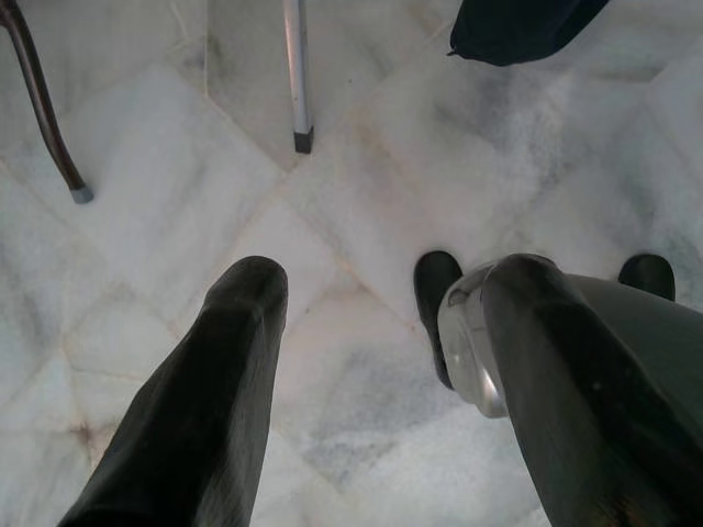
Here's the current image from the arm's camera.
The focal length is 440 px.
1. Camera-to-spot at (595,102) range (cm)? A rough figure will do.
59 centimetres.
2. How far off is the spot at (523,422) from whoever took this picture (cm)? A rough figure will do.
8 centimetres.
3. Which object has the greater depth, the spot at (156,123) or the spot at (609,339)?
The spot at (156,123).
4. What's the depth of the spot at (258,201) in this frame (cm)? A rough figure will do.
63 centimetres.
5. depth from camera for the spot at (682,255)
(Unit: cm) A rough figure will do.
59 centimetres.
